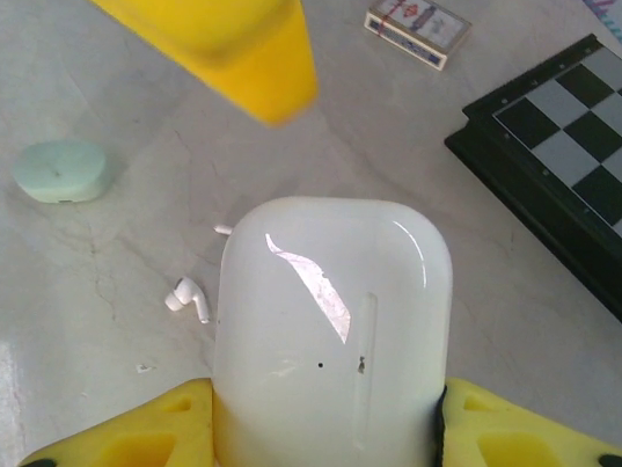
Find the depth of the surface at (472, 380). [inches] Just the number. 11.8
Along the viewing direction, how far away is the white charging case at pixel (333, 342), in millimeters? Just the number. 79
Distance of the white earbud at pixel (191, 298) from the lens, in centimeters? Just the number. 30.2
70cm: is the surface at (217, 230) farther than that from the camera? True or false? false
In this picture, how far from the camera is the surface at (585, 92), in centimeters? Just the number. 38.1
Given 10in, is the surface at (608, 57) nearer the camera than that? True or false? false
